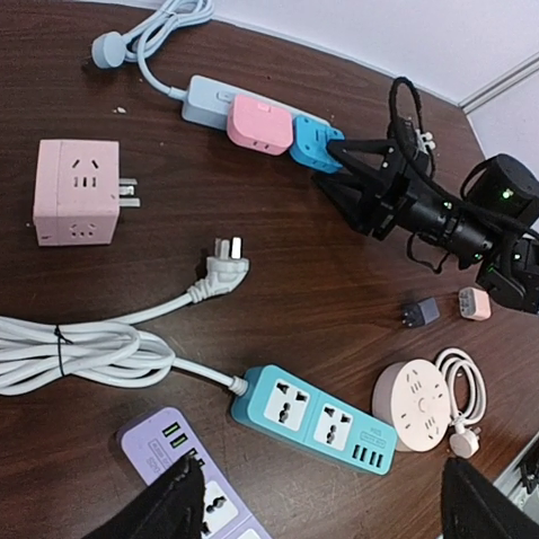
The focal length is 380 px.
Input: Which one, the power strip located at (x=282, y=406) or the pink plug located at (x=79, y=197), is not the rightmost of the two?
Output: the pink plug
Input: A gripper sweeps horizontally across the image from the left edge to the right edge. Which does it pass first, the pink plug or the power strip?
Output: the pink plug
